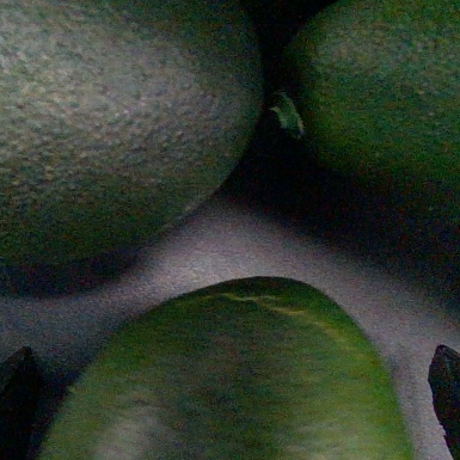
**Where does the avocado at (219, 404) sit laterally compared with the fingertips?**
0.003 m to the left, roughly.

